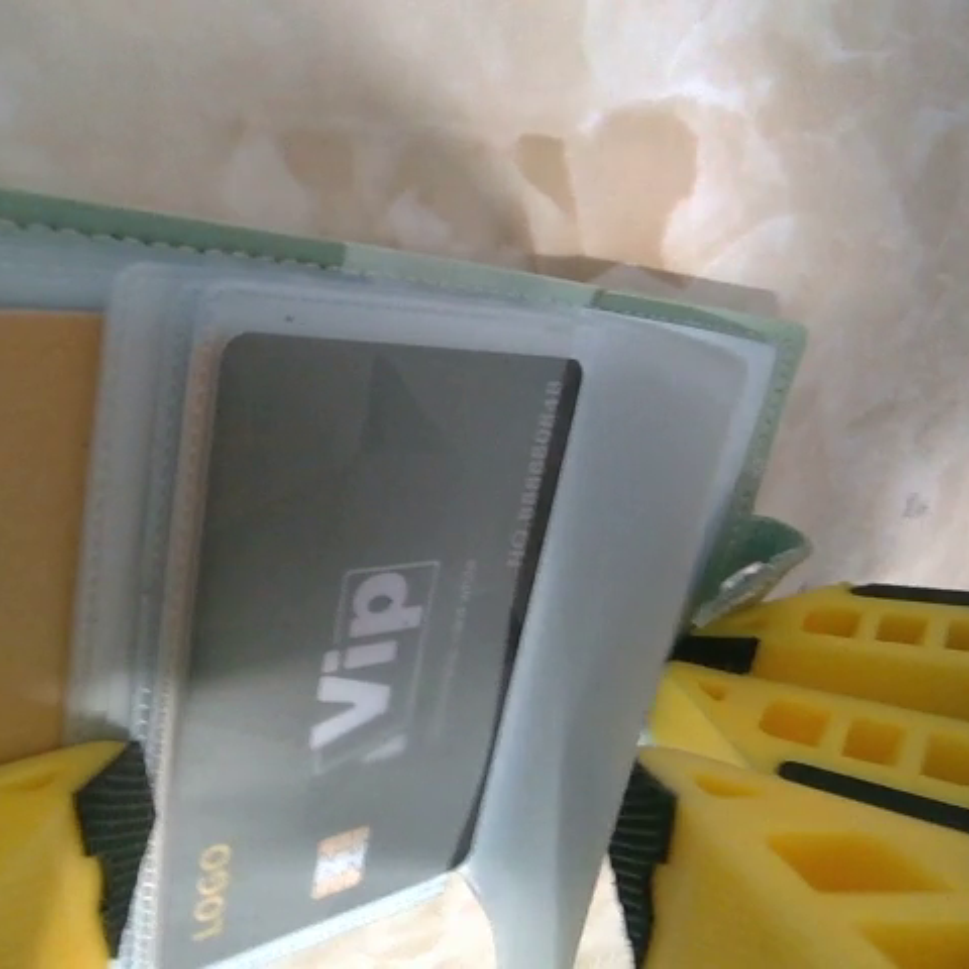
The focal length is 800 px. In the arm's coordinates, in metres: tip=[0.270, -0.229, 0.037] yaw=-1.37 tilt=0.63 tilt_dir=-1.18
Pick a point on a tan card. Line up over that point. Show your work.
Tan card: pixel (27, 546)
Spot straight below the gripper: (308, 718)
Gap right in the picture ≈ -0.030 m
Gap up in the picture ≈ 0.032 m
Picture right, in the arm's axes = (cos(yaw), sin(yaw)) = (cos(-1.37), sin(-1.37)) = (0.199, -0.980)
Picture up, in the arm's axes = (-sin(yaw), cos(yaw)) = (0.980, 0.199)
Move = gap right × picture right + gap up × picture up = -0.030 × (0.199, -0.980) + 0.032 × (0.980, 0.199) = (0.025, 0.036) m
New position = tip + move = (0.270, -0.229) + (0.025, 0.036) = (0.295, -0.193) m
Distance to move = √(0.025² + 0.036²) = 0.044 m
Lined up before the move (within 0.02 m)? 0.044 ≥ 0.02, so no
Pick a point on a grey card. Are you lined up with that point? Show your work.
Grey card: pixel (362, 649)
Spot straight below the gripper: (308, 718)
Gap right in the picture ≈ 0.009 m
Gap up in the picture ≈ 0.008 m
Picture right, in the arm's axes = (cos(yaw), sin(yaw)) = (cos(-1.37), sin(-1.37)) = (0.199, -0.980)
Picture up, in the arm's axes = (-sin(yaw), cos(yaw)) = (0.980, 0.199)
Move = gap right × picture right + gap up × picture up = 0.009 × (0.199, -0.980) + 0.008 × (0.980, 0.199) = (0.010, -0.007) m
New position = tip + move = (0.270, -0.229) + (0.010, -0.007) = (0.280, -0.236) m
Distance to move = √(0.010² + (-0.007)²) = 0.012 m
Lined up (within 0.02 m)? 0.012 < 0.02, so yes
